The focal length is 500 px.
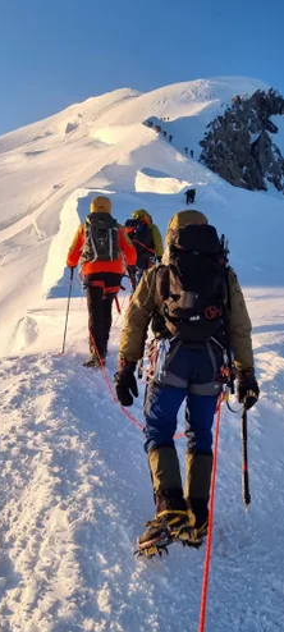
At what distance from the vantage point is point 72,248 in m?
6.93

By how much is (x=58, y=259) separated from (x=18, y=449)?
11833 mm

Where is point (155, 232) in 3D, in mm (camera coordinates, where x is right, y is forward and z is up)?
(262, 9562, 1630)

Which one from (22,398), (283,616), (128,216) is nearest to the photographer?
(283,616)

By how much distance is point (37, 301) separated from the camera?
13936 millimetres

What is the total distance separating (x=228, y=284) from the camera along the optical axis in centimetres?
333

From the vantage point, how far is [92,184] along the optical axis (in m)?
25.8

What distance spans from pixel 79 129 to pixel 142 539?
71.9 m

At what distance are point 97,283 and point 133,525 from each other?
3730 mm

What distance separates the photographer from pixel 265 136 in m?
65.8

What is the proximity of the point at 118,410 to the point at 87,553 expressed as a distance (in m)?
2.31

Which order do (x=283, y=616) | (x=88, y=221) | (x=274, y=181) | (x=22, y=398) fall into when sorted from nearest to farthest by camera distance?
(x=283, y=616) < (x=22, y=398) < (x=88, y=221) < (x=274, y=181)

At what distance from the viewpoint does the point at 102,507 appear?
3.59 m

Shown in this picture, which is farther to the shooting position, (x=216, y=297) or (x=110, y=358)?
(x=110, y=358)

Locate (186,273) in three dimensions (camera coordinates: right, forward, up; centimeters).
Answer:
(28, 317, 28)

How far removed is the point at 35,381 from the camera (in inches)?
227

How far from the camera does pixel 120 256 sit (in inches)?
266

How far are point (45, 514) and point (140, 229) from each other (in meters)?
6.72

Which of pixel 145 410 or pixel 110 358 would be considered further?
pixel 110 358

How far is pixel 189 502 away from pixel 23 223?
87.3 feet

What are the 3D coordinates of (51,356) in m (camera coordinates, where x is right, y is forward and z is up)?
(-1.20, 6.75, -0.52)

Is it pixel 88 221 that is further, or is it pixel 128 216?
pixel 128 216

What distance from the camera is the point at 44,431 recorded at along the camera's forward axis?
183 inches
